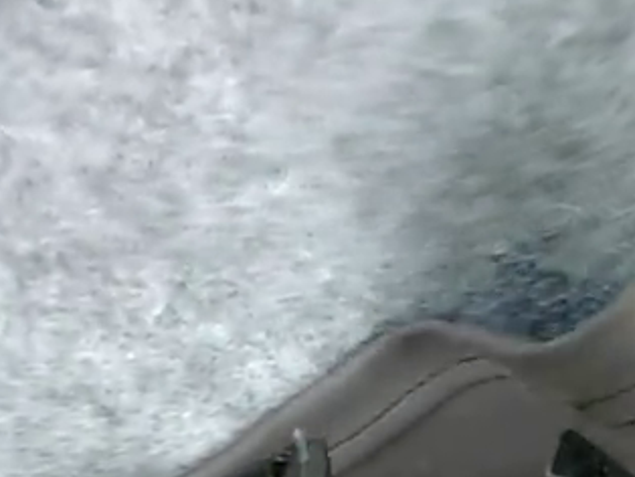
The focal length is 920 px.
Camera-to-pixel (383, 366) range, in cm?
14.4 centimeters.

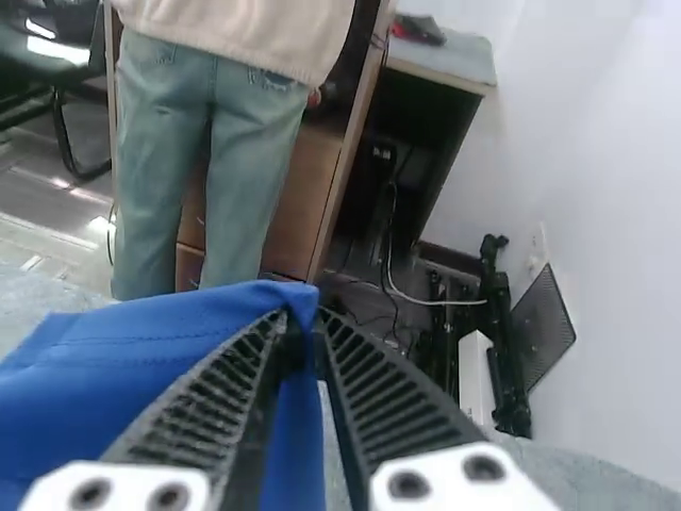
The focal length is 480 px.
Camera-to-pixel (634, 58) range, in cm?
110.8 centimeters.

